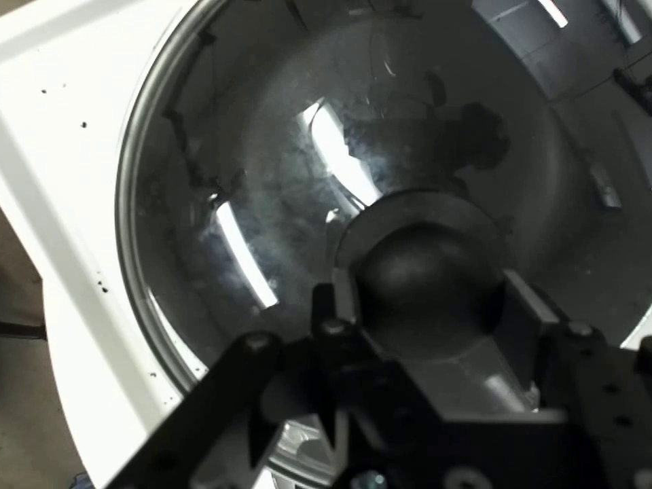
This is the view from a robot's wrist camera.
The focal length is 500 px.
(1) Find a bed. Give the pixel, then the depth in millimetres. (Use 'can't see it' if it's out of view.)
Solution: can't see it
